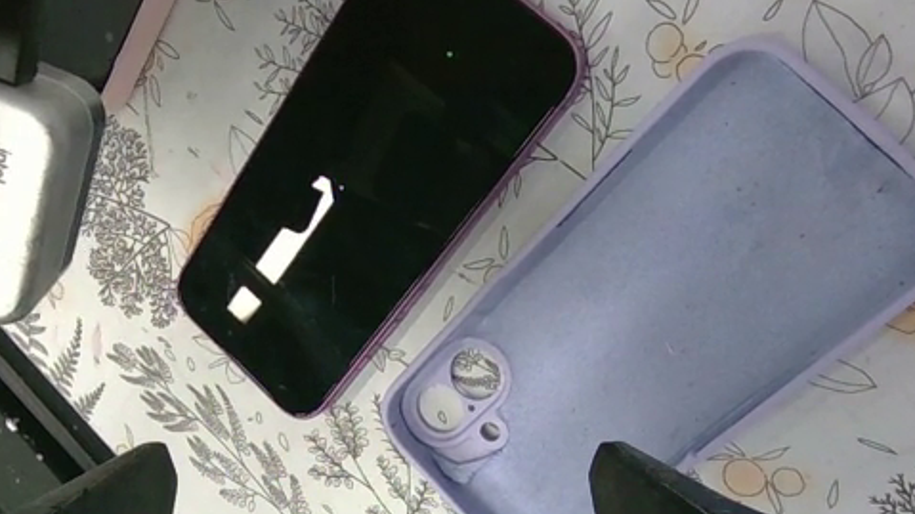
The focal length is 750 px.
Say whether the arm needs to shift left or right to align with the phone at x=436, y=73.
Right
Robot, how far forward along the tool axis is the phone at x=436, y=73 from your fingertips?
Approximately 11.9 centimeters
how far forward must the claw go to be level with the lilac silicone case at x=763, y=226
Approximately 6.8 centimeters
